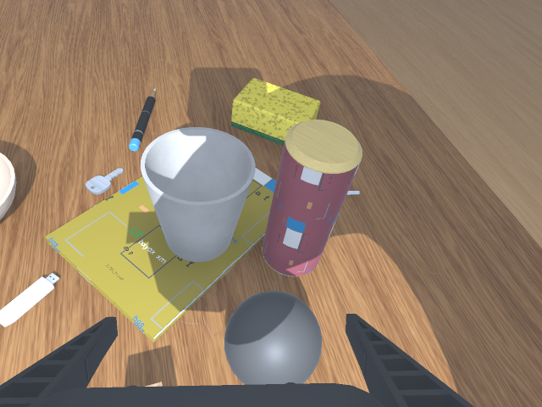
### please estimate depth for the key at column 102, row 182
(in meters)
around 0.380 m

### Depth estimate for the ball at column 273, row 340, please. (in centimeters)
around 23.7 cm

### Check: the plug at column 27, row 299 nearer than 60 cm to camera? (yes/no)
yes

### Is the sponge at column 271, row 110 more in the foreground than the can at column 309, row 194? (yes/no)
no

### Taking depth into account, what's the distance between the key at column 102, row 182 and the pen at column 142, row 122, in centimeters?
around 9.3 cm

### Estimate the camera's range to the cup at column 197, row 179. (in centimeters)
around 33.8 cm

